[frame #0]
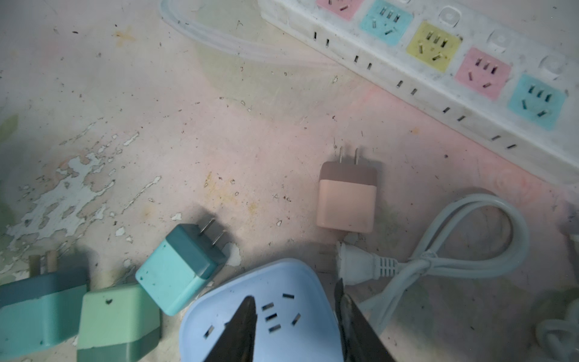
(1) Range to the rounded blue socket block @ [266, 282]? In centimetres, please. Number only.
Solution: 15.7
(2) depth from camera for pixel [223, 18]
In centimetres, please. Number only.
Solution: 21.4
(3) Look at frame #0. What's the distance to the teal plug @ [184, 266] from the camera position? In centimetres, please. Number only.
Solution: 13.9
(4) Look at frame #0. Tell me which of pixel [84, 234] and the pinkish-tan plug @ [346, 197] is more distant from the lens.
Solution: pixel [84, 234]
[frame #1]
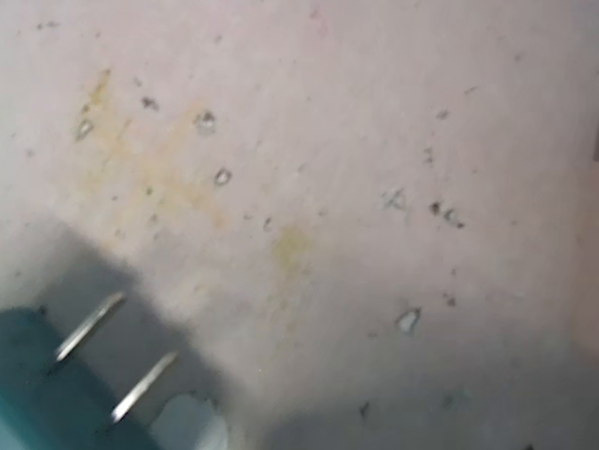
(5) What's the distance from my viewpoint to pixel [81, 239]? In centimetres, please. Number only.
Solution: 11.8
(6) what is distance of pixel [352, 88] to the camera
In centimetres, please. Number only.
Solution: 11.6
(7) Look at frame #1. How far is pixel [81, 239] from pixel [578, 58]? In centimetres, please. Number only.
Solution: 10.2
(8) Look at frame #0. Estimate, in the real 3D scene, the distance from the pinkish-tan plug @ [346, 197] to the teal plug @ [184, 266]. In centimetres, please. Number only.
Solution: 12.1
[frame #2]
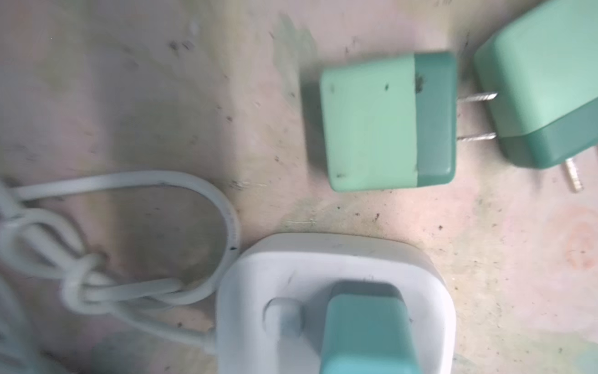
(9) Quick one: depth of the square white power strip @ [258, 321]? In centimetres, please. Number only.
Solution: 11.7
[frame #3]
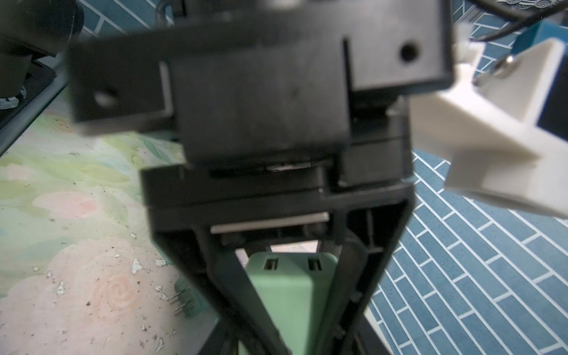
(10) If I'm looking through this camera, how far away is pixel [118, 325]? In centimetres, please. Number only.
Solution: 17.5
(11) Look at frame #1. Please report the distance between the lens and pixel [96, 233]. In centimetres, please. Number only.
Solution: 11.8
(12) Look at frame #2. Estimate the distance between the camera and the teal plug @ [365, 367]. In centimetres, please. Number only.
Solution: 6.6
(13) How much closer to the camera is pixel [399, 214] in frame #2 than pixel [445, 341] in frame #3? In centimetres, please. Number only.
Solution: 34.3
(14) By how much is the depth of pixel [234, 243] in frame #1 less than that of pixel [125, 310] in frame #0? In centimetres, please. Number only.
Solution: 2.0
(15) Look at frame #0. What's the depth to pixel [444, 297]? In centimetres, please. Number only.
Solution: 15.5
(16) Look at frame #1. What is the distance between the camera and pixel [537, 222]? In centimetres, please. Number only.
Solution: 11.2
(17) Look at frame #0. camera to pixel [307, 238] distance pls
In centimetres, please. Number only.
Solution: 16.7
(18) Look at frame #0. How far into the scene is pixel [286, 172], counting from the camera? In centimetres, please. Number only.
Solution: 17.9
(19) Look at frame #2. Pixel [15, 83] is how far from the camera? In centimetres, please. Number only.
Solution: 15.5
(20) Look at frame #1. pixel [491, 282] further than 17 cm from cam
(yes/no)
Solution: No
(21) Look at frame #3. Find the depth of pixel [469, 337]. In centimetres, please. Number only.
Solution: 45.1
